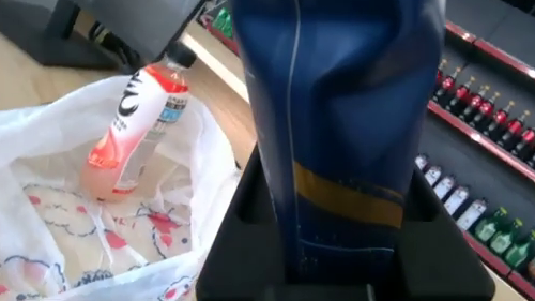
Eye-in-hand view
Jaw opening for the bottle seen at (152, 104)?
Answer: 5.8 cm
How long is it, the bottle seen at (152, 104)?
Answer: 21.0 cm
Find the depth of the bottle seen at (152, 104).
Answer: 38.8 cm
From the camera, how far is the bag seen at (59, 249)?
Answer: 34.0 cm
